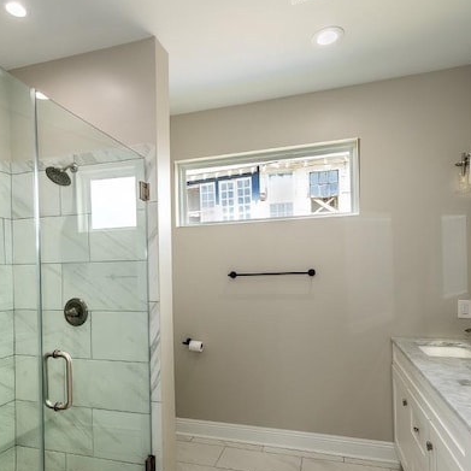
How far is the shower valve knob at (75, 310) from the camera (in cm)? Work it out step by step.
Edges: (75, 297), (75, 327)
True size: about 16.5 cm
Size in the image = 327 - 297 = 30 px
Focal length: about 310 px
Distance = focal length * true size / size in the image = 310 * 16.5 / 30 = 170.5 cm
